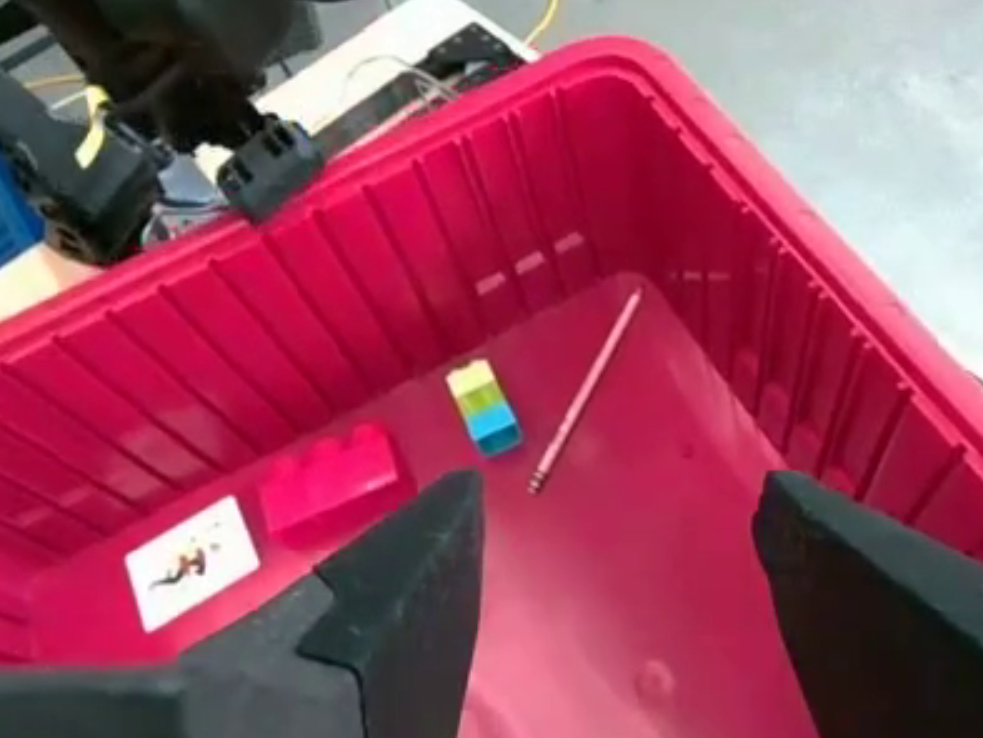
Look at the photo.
Prompt: Is the gripper pointing at the thin stick tightly enough, meaning within 5 cm?
A) No
B) Yes
Response: A)

Prompt: Say whether the arm needs to shift left or right to align with the blue block located at (x=491, y=424).
A) right
B) left
Response: B)

Prompt: Project the fingertip-to-blue block located at (x=491, y=424) vector onto the approach axis: how long is it?
A) 22.6 cm
B) 37.7 cm
Response: B)

